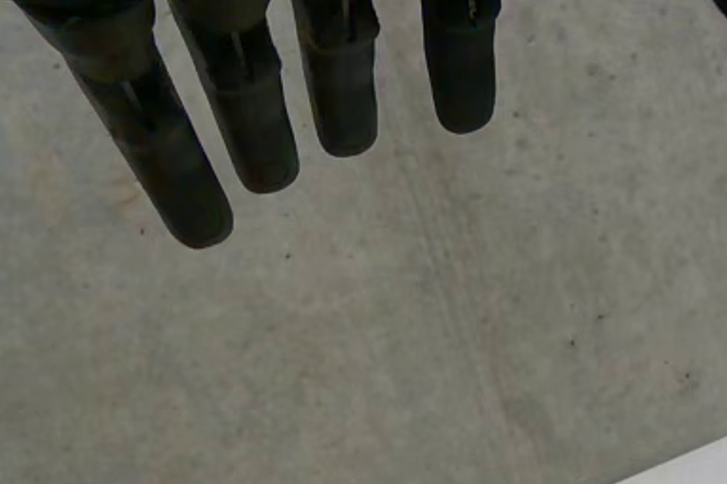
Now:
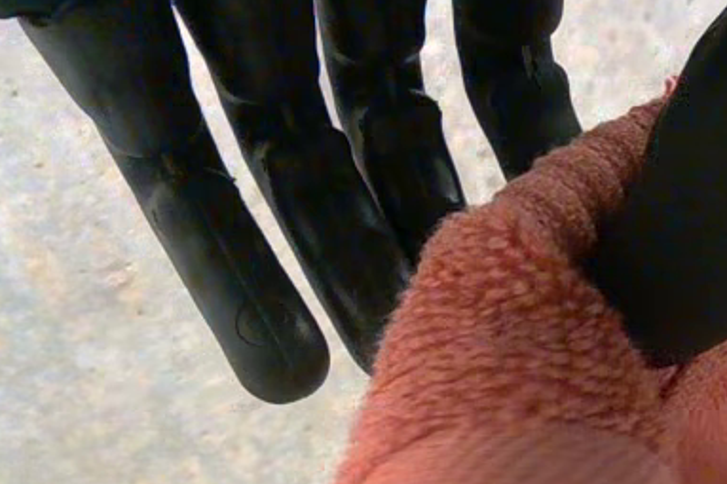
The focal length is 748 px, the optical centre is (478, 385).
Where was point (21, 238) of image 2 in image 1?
[28, 138]
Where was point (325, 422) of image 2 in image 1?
[321, 369]
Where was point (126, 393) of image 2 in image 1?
[118, 314]
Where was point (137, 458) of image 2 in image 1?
[121, 383]
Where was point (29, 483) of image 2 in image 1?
[6, 394]
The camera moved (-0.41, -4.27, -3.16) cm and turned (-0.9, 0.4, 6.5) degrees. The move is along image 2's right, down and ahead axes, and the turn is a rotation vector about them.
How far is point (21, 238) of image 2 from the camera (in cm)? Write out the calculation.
Same point in image 1: (28, 138)
Lens distortion: small
With the camera's turn undone = (28, 138) rotated by (0.9, -0.4, -6.5) degrees = (-7, 177)
Disparity in y = 177 - 238 = -61 px
Pixels from centre = 177 - 385 = -208 px
Depth = (focal length * move down - pixels from centre * move ahead) / disparity = (748 * (-4.27) - (-208) * (-3.16)) / (-61) = (-3193.96 - 657.28) / (-61) = -3851.24 / (-61) = 63.1 cm
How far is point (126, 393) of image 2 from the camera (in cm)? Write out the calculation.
Same point in image 1: (118, 314)
Lens distortion: small
With the camera's turn undone = (118, 314) rotated by (0.9, -0.4, -6.5) degrees = (105, 344)
Disparity in y = 344 - 393 = -49 px
Pixels from centre = 344 - 385 = -41 px
Depth = (focal length * move down - pixels from centre * move ahead) / disparity = (748 * (-4.27) - (-41) * (-3.16)) / (-49) = (-3193.96 - 129.56) / (-49) = -3323.52 / (-49) = 67.8 cm
